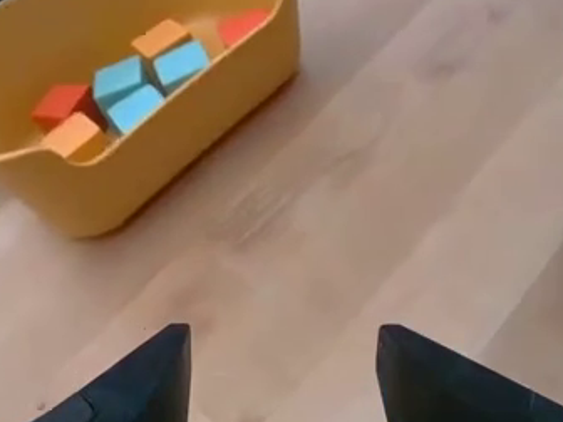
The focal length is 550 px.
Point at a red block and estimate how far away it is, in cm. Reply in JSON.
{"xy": [67, 97], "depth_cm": 32.8}
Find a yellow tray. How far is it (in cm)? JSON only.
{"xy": [61, 29], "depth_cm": 34.2}
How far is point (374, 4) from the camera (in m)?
0.344
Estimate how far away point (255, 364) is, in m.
0.227
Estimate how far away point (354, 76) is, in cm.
31.1
